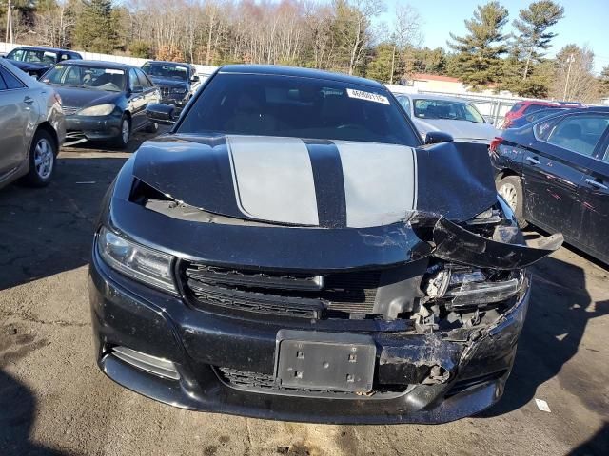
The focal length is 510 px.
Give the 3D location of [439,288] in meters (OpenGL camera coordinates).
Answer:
(0.54, -0.24, -2.03)

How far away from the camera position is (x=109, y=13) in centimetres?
5541

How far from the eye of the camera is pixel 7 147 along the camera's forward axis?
4.98 meters

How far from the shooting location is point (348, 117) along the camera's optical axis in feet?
11.3

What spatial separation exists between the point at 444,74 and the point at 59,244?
209 ft

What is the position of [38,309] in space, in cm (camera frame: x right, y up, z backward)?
(-170, -52, -326)

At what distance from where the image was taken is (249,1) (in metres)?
62.0

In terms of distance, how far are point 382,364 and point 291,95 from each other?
7.11 ft

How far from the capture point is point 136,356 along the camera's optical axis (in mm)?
2016

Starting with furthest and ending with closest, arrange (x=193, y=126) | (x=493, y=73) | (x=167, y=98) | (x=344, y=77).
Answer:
(x=493, y=73), (x=167, y=98), (x=344, y=77), (x=193, y=126)

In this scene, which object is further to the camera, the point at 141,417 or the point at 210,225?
the point at 141,417

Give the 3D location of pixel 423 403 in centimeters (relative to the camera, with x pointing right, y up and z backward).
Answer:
(46, -68, -198)

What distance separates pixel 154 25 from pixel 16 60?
47.6 metres

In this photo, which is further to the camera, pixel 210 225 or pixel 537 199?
pixel 537 199

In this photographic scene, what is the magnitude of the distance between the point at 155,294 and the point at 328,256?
0.67 meters

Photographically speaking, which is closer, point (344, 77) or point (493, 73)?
point (344, 77)

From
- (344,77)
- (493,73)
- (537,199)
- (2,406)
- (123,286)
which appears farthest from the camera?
(493,73)

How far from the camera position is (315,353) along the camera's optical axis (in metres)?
1.81

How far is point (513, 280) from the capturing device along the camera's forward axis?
2188mm

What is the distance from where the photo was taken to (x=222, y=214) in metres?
2.04

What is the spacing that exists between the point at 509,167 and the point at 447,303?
4.62m

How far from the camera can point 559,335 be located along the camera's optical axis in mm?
3604

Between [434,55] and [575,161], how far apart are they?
205 ft
